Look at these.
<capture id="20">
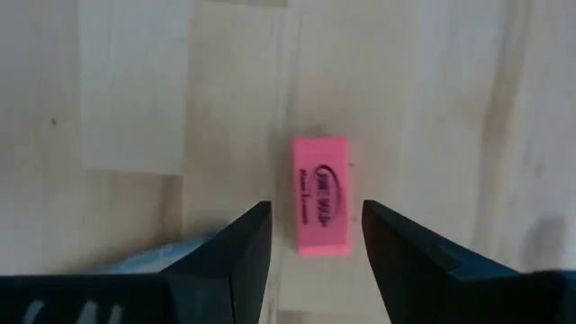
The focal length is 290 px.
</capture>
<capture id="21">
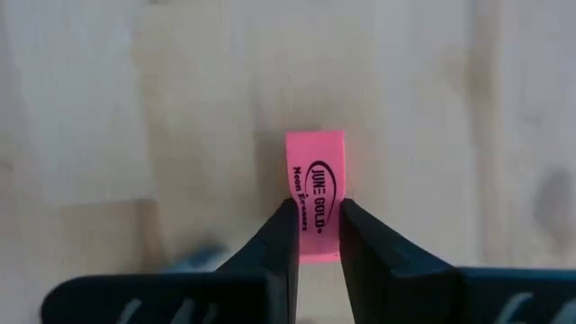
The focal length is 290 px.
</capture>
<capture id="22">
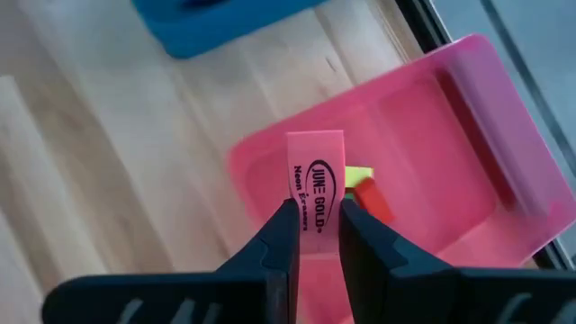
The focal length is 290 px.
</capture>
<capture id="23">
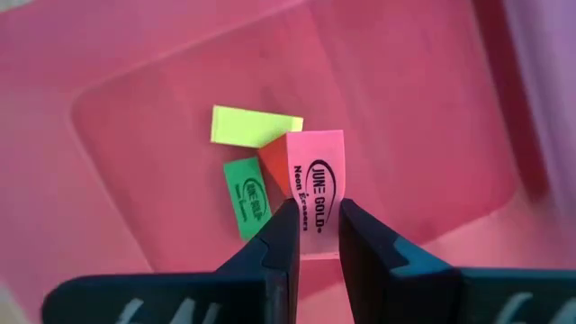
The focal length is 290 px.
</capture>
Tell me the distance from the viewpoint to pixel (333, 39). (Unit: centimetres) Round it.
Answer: I'd say 17 cm.
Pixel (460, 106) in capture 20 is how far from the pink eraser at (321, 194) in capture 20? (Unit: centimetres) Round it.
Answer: Estimated: 7 cm.
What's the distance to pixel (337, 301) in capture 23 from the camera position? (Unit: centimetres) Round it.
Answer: The depth is 19 cm.
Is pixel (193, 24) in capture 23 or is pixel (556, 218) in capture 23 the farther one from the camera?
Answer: That's pixel (556, 218) in capture 23.
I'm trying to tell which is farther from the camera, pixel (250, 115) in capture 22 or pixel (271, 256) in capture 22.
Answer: I think pixel (250, 115) in capture 22.
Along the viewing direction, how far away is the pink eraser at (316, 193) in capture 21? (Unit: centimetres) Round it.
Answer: The depth is 10 cm.
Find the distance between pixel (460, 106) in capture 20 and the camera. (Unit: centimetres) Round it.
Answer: Its depth is about 12 cm.
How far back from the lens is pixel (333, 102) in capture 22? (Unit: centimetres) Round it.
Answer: Pixel (333, 102) in capture 22 sits about 29 cm away.
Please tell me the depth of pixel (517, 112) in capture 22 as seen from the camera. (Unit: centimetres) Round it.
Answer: Roughly 27 cm.
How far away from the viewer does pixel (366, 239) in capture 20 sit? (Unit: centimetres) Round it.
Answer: It's roughly 10 cm from the lens.
